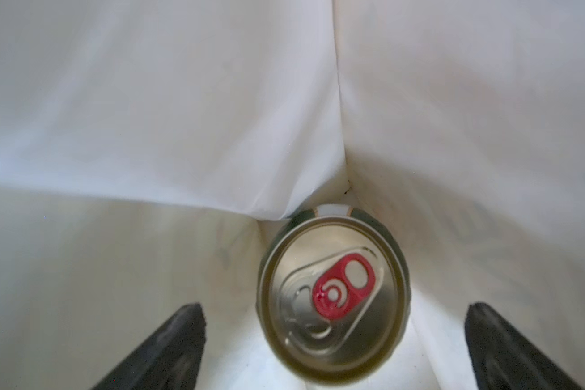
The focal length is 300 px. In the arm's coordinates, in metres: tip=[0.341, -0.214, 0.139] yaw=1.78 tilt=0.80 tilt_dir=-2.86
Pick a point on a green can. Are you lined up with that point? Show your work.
Green can: pixel (331, 299)
Spot straight below the gripper: (337, 316)
Offset right in the picture ≈ -0.002 m
Offset up in the picture ≈ 0.006 m
Picture right, in the arm's axes = (cos(yaw), sin(yaw)) = (cos(1.78), sin(1.78)) = (-0.208, 0.978)
Picture up, in the arm's axes = (-sin(yaw), cos(yaw)) = (-0.978, -0.208)
Move = offset right * picture right + offset up * picture up = -0.002 * (-0.208, 0.978) + 0.006 * (-0.978, -0.208) = (-0.005, -0.003) m
Target = tip + move = (0.341, -0.214) + (-0.005, -0.003) = (0.336, -0.217) m
Length of the move = sqrt((-0.005)^2 + (-0.003)^2) = 0.006 m
Lined up (within 0.02 m)? 0.006 < 0.02, so yes
